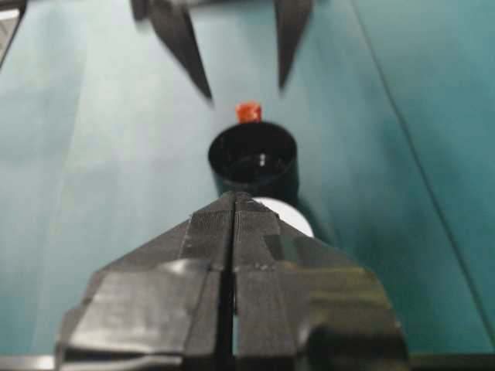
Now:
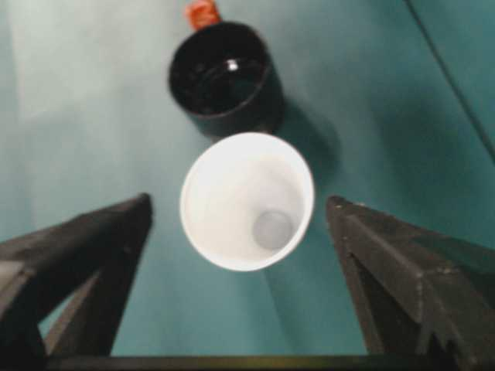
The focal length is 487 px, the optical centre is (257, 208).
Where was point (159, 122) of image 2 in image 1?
[186, 192]
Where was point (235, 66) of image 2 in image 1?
[263, 163]
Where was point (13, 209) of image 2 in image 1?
[33, 233]
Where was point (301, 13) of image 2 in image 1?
[325, 138]
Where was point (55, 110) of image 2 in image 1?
[98, 164]
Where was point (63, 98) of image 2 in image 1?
[109, 156]
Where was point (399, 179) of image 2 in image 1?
[383, 278]
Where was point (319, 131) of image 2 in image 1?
[322, 227]
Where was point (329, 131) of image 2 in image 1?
[330, 229]
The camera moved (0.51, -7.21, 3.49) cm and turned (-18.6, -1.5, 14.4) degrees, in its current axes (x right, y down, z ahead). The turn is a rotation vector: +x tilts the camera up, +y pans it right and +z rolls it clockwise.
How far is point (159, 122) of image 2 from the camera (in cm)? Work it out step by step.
In image 1: (186, 192)
Lens distortion: small
With the camera's turn undone = (186, 192) rotated by (18.6, 1.5, -14.4) degrees = (173, 47)
Disparity in y = 47 - 122 = -75 px
Pixels from centre = 47 - 208 = -161 px
Depth = (focal length * move down - pixels from centre * move ahead) / disparity = (487 * (-7.21) - (-161) * 3.49) / (-75) = (-3511.27 - (-561.89)) / (-75) = -2949.38 / (-75) = 39.3 cm
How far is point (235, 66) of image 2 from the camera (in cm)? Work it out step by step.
In image 1: (263, 163)
Lens distortion: small
With the camera's turn undone = (263, 163) rotated by (18.6, 1.5, -14.4) degrees = (243, -8)
Disparity in y = -8 - 66 = -74 px
Pixels from centre = -8 - 208 = -216 px
Depth = (focal length * move down - pixels from centre * move ahead) / disparity = (487 * (-7.21) - (-216) * 3.49) / (-74) = (-3511.27 - (-753.84)) / (-74) = -2757.43 / (-74) = 37.3 cm
